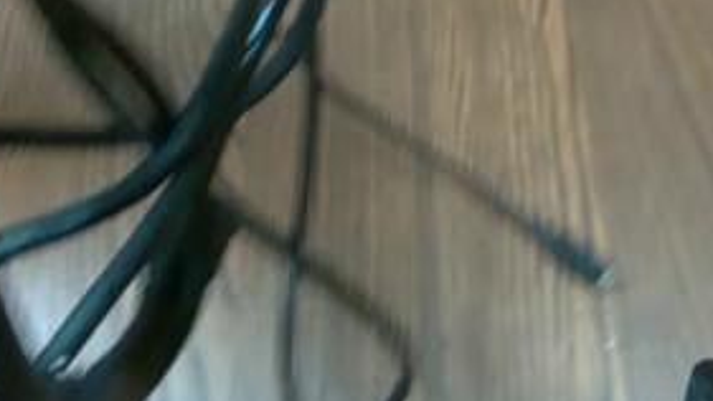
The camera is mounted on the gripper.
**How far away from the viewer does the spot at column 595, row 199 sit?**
14.5 inches.

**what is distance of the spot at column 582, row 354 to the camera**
13.7 inches.

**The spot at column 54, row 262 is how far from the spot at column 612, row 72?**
11.1 inches.

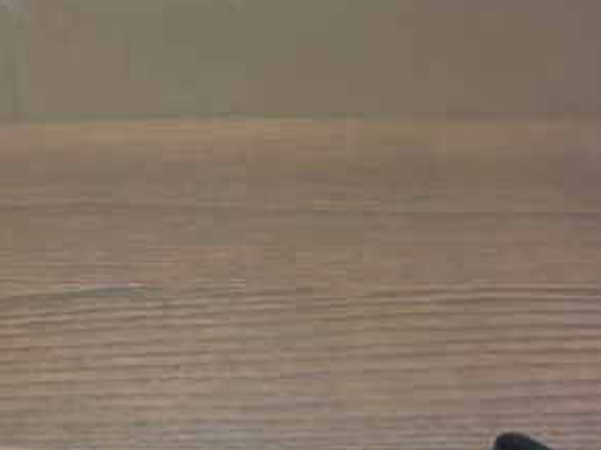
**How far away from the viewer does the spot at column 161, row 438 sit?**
11.7 inches.

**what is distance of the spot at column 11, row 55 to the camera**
22.0 inches.

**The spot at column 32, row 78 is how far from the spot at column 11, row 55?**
1.1 inches.

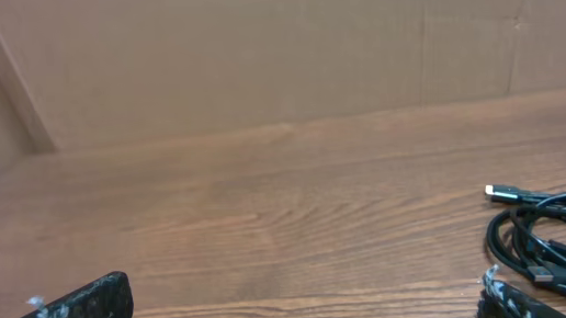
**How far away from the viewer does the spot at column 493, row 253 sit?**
11.3 inches.

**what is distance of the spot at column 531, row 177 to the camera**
14.7 inches.

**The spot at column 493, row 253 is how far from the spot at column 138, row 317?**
12.2 inches.

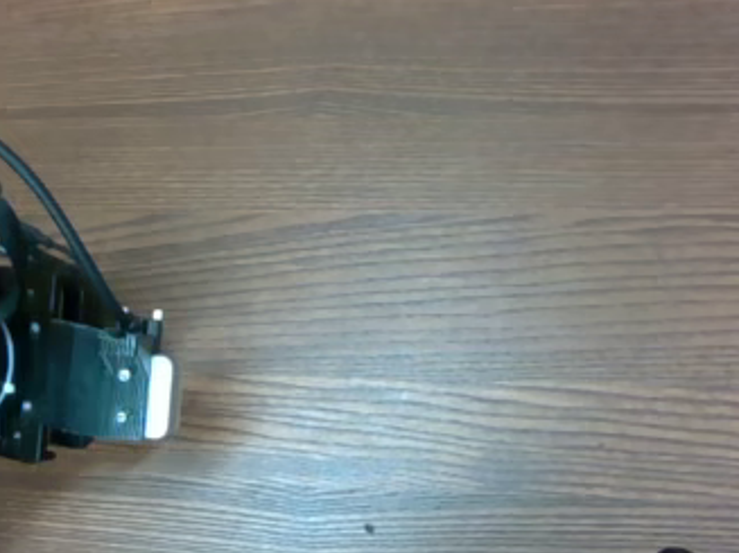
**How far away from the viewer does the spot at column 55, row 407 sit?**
13.9 inches.

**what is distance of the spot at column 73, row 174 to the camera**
21.6 inches.

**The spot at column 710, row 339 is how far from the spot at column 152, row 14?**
19.0 inches.

